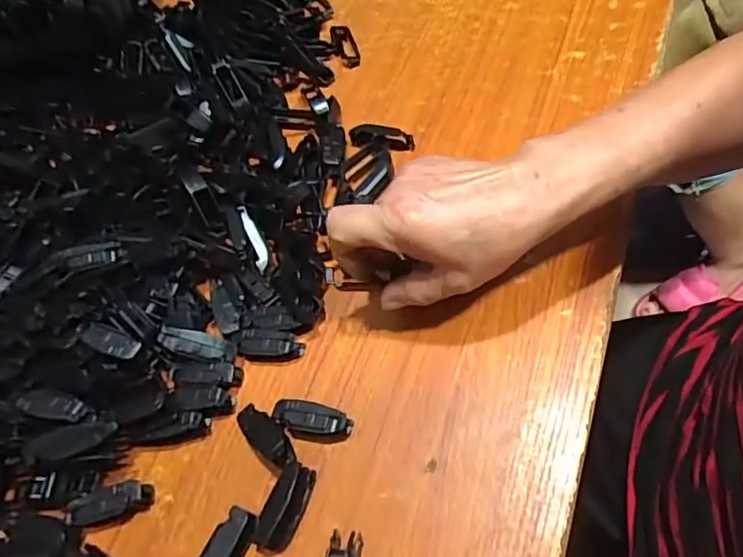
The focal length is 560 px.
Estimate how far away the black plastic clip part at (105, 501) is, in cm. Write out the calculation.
Edges: (65, 517), (155, 492)
Actual size ≈ 5.8 cm
Apparent size = sqrt((155 - 65)^2 + (517 - 492)^2) = 93 px
Distance from the camera = focal length * actual size / apparent size = 560 * 5.8 / 93 = 34.9 cm
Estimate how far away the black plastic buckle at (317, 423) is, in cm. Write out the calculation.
Edges: (272, 411), (352, 431)
Actual size ≈ 5.2 cm
Apparent size = sqrt((352 - 272)^2 + (431 - 411)^2) = 82 px
Distance from the camera = focal length * actual size / apparent size = 560 * 5.2 / 82 = 35.5 cm
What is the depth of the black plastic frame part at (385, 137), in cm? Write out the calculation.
Edges: (348, 134), (414, 140)
Actual size ≈ 5.5 cm
Apparent size = sqrt((414 - 348)^2 + (140 - 134)^2) = 66 px
Distance from the camera = focal length * actual size / apparent size = 560 * 5.5 / 66 = 46.7 cm
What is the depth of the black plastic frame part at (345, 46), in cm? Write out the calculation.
Edges: (336, 25), (352, 68)
Actual size ≈ 4.4 cm
Apparent size = sqrt((352 - 336)^2 + (68 - 25)^2) = 46 px
Distance from the camera = focal length * actual size / apparent size = 560 * 4.4 / 46 = 53.6 cm
